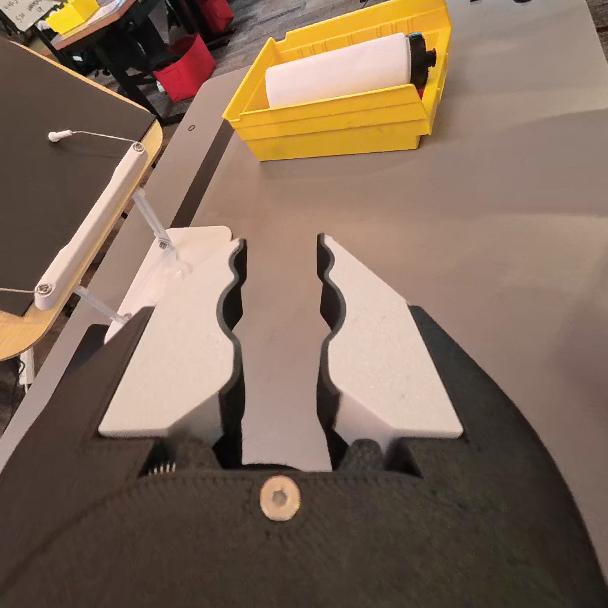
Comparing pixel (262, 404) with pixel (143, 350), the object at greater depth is pixel (262, 404).
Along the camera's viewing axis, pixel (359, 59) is 15 inches out.
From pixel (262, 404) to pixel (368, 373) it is 12 inches.
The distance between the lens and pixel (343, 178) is 18 inches.
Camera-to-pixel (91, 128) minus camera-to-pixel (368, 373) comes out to 11 inches.
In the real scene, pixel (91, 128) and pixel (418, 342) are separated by 17 inches, point to point.
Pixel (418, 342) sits 3 inches from the camera.
